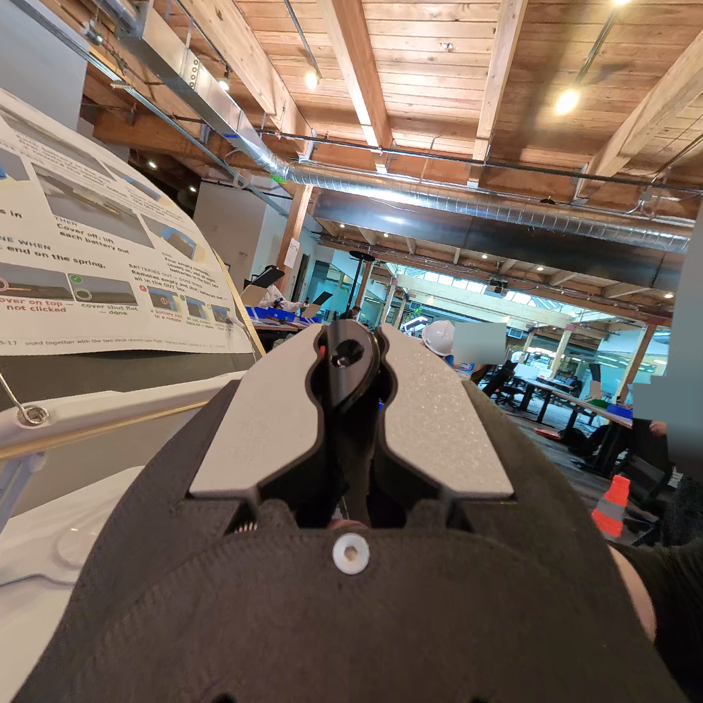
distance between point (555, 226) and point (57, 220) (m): 4.3
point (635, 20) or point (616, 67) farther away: point (616, 67)
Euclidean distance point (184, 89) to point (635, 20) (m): 3.6
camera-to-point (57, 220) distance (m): 0.2
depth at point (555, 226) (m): 3.4
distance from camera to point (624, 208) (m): 3.5
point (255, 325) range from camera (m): 2.5
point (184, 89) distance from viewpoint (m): 2.8
